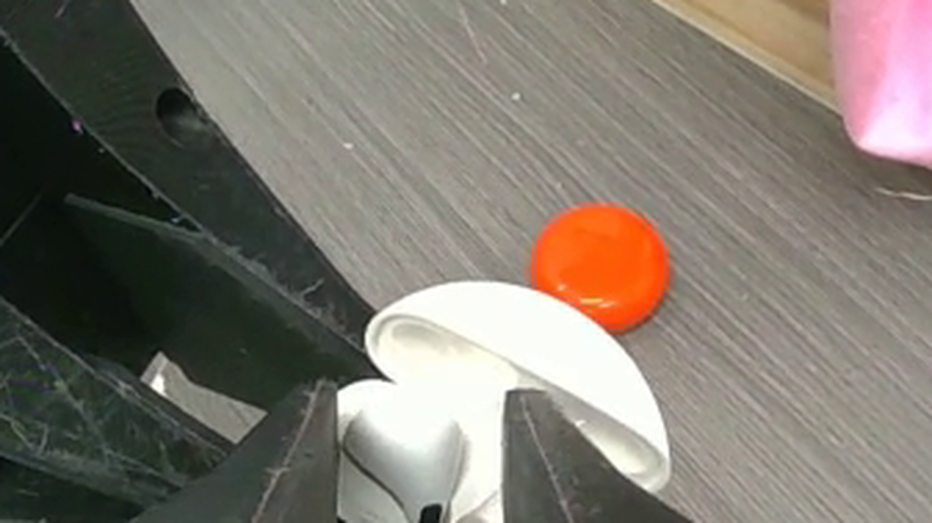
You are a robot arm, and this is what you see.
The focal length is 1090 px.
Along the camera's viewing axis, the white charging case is six inches out.
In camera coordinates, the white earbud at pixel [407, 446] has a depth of six inches.
